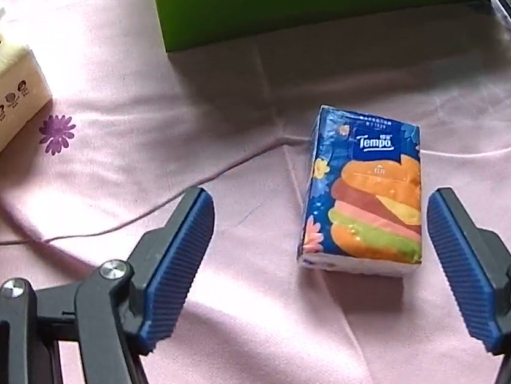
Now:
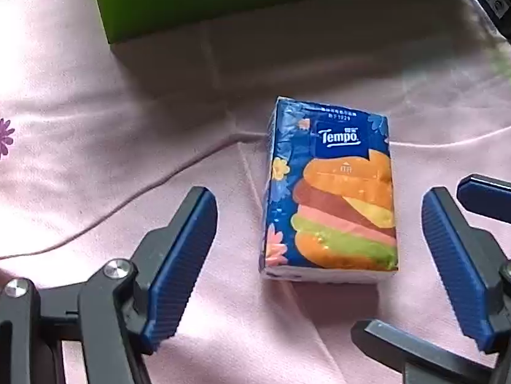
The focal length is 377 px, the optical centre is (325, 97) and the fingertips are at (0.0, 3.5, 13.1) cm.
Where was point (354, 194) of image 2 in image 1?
[386, 193]
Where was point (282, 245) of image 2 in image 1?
[319, 234]
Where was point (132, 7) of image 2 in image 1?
[189, 20]
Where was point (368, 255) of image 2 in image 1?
[395, 247]
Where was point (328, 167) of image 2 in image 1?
[364, 168]
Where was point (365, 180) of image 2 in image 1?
[396, 181]
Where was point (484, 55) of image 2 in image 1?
out of view
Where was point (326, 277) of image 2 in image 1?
[357, 268]
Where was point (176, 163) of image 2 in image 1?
[227, 161]
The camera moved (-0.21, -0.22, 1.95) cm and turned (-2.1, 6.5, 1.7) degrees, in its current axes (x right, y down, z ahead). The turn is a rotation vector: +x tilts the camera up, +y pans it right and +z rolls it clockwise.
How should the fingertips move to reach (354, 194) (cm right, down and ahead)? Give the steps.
Same point in image 1: (386, 193)
Lens distortion: small
Corrected for the turn = (386, 193) rotated by (2.1, -6.5, -1.7) degrees = (345, 176)
Shift in y = 176 - 194 = -18 px
Pixels from centre = 176 - 97 = 79 px
Depth = (focal length * move down - pixels from centre * move ahead) / shift = (377 * (-0.22) - 79 * 1.95) / (-18) = (-82.94 - 154.05) / (-18) = -236.99 / (-18) = 13.2 cm
Right of the camera = (x - centre x) * depth / focal length = (354 - 325) * 13.2 / 377 = 1.0 cm
Down from the camera = (y - centre y) * depth / focal length = (194 - 97) * 13.2 / 377 = 3.4 cm
From the fingertips = (right, down, depth) - fingertips = (1.0, 3.4, 13.2) - (0.0, 3.5, 13.1) = (1.0, -0.1, 0.1) cm
Is that point where the fingertips would close? yes
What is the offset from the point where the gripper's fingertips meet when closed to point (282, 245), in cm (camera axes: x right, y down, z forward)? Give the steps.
Same point in image 1: (319, 234)
Lens distortion: small
Corrected for the turn = (319, 234) rotated by (2.1, -6.5, -1.7) degrees = (280, 220)
Shift in y = 220 - 245 = -25 px
Pixels from centre = 220 - 97 = 123 px
Depth = (focal length * move down - pixels from centre * move ahead) / shift = (377 * (-0.22) - 123 * 1.95) / (-25) = (-82.94 - 239.85) / (-25) = -322.79 / (-25) = 12.9 cm
Right of the camera ≈ -1.5 cm
Down from the camera ≈ 5.3 cm
From the fingertips = (right, down, depth) - fingertips = (-1.5, 5.3, 12.9) - (0.0, 3.5, 13.1) = (-1.5, 1.8, -0.2) cm
Is that point where the fingertips would close? maybe
